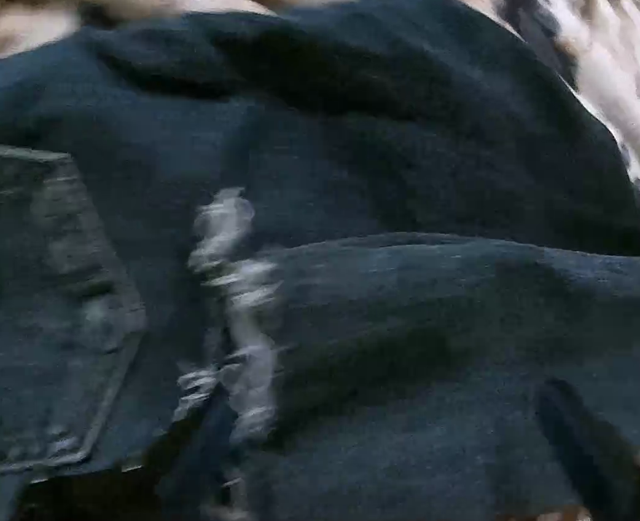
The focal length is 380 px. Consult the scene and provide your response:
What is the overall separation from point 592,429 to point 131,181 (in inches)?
5.54

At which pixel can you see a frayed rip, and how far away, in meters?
[240,298], 0.101 meters

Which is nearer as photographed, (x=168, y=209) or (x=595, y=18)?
(x=168, y=209)

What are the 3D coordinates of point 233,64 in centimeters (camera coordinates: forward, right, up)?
(10.4, -3.0, 6.0)

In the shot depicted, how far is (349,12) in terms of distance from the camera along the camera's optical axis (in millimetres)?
104

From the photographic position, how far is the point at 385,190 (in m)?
0.111

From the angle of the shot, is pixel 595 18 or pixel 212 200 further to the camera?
pixel 595 18

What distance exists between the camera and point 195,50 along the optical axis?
0.101 meters

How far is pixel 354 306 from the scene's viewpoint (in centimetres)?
9.9

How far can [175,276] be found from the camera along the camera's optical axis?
105 millimetres

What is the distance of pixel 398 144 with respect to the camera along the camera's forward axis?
4.34 inches

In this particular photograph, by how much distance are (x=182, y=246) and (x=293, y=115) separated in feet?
0.168

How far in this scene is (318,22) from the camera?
0.333ft

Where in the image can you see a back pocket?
[7,298]

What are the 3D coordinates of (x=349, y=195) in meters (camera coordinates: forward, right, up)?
(0.110, 0.009, 0.019)

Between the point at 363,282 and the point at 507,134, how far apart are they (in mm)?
74

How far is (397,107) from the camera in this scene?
0.110 metres

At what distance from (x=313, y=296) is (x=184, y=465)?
5.5cm
